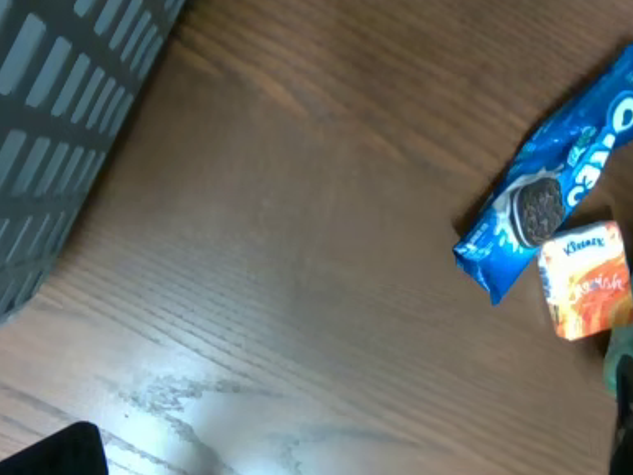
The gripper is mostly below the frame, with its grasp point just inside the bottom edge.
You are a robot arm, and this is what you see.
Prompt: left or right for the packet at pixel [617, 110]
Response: right

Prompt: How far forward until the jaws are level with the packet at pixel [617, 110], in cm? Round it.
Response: 28

